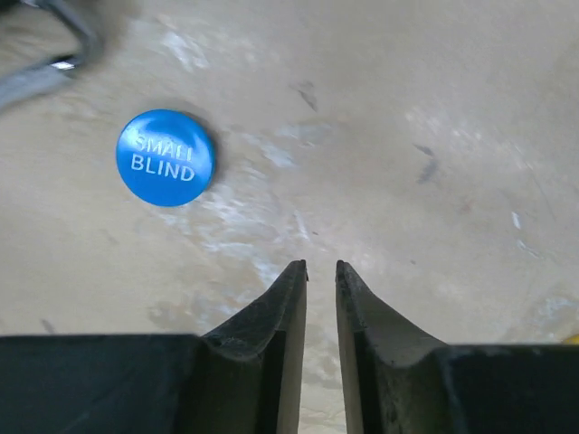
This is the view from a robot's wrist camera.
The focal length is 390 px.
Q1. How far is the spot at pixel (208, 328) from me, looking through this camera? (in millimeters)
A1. 256 millimeters or so.

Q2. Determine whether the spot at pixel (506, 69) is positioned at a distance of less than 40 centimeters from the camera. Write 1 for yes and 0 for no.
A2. 1

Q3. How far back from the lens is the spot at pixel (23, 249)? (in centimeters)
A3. It's roughly 26.5 centimeters from the lens.

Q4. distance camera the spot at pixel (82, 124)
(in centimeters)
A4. Estimated at 22.8 centimeters.

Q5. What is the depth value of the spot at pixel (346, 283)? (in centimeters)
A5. Looks like 11.4 centimeters.

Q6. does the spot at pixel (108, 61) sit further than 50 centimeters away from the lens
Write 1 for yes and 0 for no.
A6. 0

